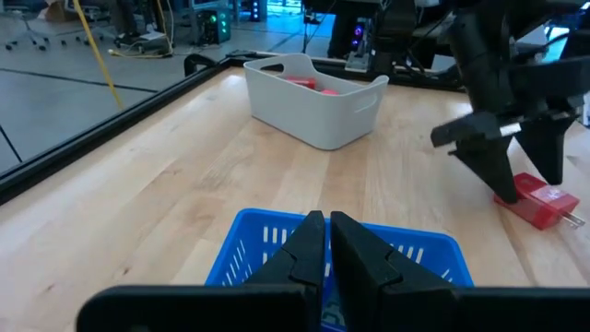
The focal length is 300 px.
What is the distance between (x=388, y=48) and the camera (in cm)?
66.1

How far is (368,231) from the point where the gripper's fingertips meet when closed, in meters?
0.025

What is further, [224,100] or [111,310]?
[224,100]

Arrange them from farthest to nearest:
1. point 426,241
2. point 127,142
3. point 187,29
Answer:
point 187,29, point 127,142, point 426,241

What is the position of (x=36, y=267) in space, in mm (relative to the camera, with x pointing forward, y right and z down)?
(238, -210, 80)

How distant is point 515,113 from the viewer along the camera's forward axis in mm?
306

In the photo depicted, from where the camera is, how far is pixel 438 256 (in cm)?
20.7

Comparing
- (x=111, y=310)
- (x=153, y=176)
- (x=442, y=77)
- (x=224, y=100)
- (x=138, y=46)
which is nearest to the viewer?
(x=111, y=310)

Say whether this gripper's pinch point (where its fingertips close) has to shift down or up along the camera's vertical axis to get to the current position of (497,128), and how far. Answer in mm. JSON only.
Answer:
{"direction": "up", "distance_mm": 58}

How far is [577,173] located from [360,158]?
288 millimetres

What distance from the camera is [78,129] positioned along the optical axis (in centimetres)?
221.8

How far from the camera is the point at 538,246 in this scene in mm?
281

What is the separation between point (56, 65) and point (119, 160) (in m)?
4.233

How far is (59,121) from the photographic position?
2.324 m

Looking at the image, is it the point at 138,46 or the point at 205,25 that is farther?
the point at 205,25

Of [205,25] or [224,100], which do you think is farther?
[205,25]

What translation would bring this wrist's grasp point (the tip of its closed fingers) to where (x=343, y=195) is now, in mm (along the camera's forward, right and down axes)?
(224, 41, 10)

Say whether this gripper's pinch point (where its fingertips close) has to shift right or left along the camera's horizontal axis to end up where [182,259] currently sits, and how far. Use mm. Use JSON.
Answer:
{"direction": "left", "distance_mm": 107}

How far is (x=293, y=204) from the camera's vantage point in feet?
1.044

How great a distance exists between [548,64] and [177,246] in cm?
37.7

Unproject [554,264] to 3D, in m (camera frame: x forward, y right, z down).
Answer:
(0.265, 0.231, 0.086)

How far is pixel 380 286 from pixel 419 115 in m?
0.528

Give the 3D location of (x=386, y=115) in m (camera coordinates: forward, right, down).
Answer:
(0.525, 0.157, -0.094)

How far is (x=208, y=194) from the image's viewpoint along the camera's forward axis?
326 mm

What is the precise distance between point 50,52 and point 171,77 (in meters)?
2.077

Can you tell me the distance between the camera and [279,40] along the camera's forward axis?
15.876ft

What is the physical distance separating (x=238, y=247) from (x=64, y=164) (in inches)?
11.24
